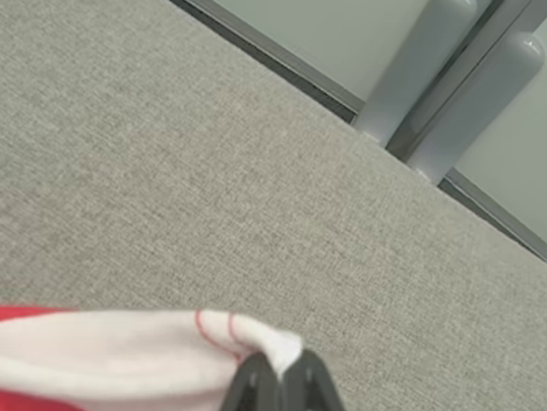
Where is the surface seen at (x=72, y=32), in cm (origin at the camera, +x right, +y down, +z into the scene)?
(-7.9, -6.7, 27.6)

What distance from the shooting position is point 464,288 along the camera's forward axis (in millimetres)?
277

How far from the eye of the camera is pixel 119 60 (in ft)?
0.910

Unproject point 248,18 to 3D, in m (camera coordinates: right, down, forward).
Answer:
(-0.025, -0.186, 0.718)

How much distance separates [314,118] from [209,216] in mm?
81

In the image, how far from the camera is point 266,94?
30.1 cm

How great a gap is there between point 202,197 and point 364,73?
0.480 metres

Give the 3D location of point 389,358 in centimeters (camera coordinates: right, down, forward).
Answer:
(4.3, 5.6, 24.2)

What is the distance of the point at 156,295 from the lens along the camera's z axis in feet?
0.729

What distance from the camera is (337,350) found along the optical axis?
0.235 metres

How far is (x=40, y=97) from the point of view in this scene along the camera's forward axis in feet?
0.823

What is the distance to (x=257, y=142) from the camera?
280 mm

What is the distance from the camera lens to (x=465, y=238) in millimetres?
297

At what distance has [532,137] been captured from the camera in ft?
2.152

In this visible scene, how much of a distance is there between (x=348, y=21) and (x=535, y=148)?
0.704 ft
